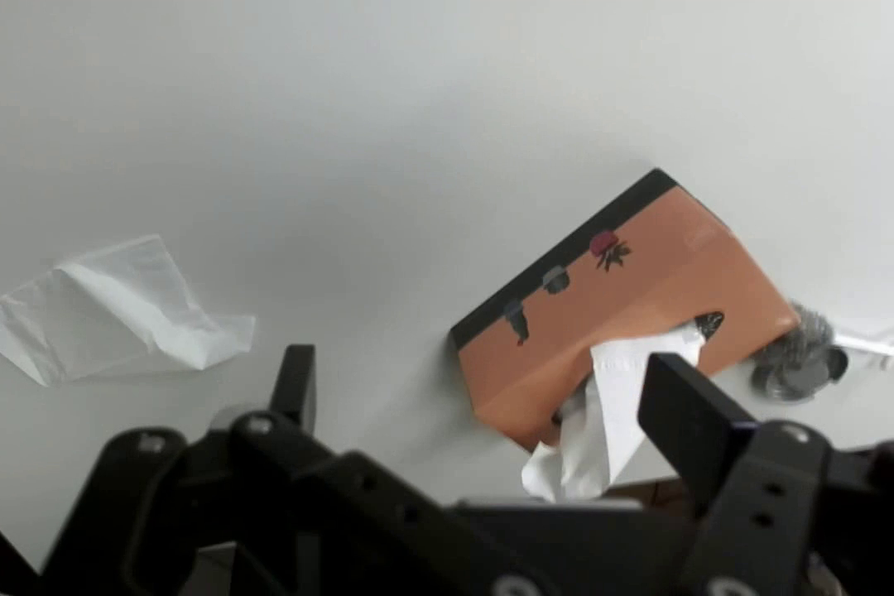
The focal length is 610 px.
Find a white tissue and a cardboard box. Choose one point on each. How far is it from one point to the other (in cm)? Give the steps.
White tissue: pixel (108, 317), depth ≈ 56.9 cm
Cardboard box: pixel (652, 267), depth ≈ 44.9 cm
Gap across the image ≈ 45.5 cm
Depth gap = 56.9 − 44.9 = 12.0 cm
Distance = √(gap across the image² + depth gap²) = √(45.5² + 12.0²) = 47.1 cm
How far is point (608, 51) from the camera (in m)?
0.467
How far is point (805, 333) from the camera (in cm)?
56.5
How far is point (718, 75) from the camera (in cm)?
48.1
